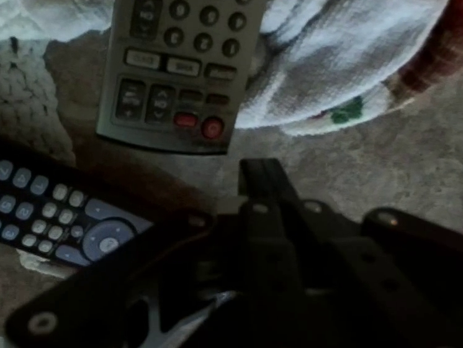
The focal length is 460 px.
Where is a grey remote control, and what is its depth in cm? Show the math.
Position in the image: (187, 27)
Opposite edges: (113, 9), (258, 33)
Apparent size = √((258 − 113)² + (33 − 9)²) = 147 px
Actual size ≈ 4.8 cm
Distance from the camera = focal length × actual size / apparent size = 460 × 4.8 / 147 = 15.0 cm
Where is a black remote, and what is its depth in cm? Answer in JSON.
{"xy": [17, 196], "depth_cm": 20.4}
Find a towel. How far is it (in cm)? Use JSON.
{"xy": [358, 9], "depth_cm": 16.2}
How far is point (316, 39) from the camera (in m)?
0.177
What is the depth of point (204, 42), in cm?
14.8
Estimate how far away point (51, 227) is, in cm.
21.5
